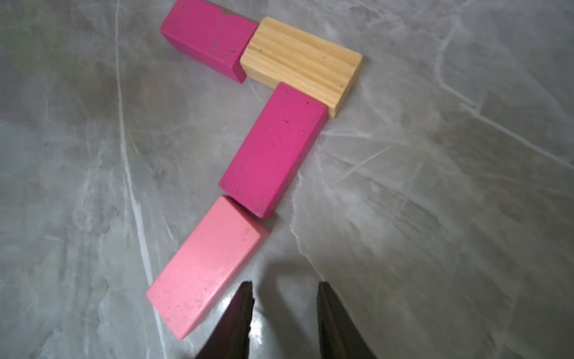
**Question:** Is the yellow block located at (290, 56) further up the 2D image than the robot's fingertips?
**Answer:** yes

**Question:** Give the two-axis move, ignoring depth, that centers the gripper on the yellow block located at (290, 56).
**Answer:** right 0.001 meters; up 0.094 meters

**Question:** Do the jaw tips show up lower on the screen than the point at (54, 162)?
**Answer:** yes

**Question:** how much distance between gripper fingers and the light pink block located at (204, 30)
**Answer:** 0.143 meters

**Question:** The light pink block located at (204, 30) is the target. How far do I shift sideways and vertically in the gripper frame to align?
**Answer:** left 0.049 meters; up 0.108 meters

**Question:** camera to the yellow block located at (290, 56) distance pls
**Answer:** 0.106 meters

